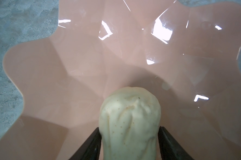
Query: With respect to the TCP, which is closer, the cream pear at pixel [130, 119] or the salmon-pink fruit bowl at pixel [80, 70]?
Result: The cream pear.
